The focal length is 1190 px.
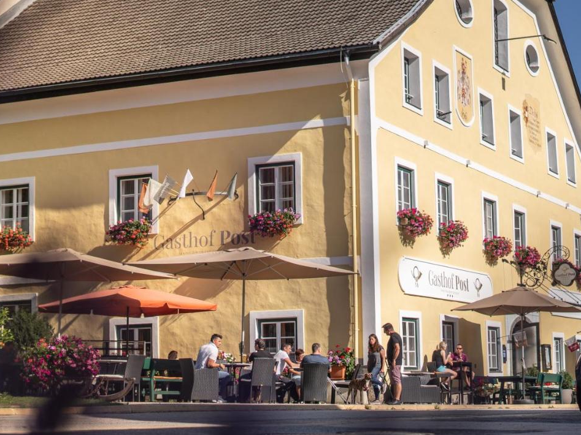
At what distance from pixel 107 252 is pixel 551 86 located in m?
13.6

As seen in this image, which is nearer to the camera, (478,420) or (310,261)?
(478,420)

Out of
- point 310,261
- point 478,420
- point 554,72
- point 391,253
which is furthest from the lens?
point 554,72

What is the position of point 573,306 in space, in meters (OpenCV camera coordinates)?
(5.61, 1.75, 23.34)

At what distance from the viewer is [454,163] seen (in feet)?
78.7

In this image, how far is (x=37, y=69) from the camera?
7.39 feet

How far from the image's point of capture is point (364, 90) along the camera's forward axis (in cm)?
2056

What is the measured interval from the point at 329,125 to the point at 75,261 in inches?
747

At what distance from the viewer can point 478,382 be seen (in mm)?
22285

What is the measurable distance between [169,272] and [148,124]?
140 inches

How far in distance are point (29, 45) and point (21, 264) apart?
0.30m

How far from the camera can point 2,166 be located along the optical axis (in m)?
22.1

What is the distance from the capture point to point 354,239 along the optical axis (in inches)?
808

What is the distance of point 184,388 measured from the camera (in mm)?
17568

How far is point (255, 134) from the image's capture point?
2140 centimetres

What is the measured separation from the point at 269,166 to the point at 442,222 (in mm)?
3775

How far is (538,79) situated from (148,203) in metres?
12.1

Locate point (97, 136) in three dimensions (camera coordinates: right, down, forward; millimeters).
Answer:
(-3664, -1547, 22628)

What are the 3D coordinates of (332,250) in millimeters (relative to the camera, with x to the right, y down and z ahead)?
(729, 585, 20711)

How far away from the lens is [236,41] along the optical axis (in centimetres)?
2225

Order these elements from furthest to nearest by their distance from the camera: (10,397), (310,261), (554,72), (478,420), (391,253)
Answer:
(554,72)
(310,261)
(478,420)
(391,253)
(10,397)

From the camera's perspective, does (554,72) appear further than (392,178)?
Yes
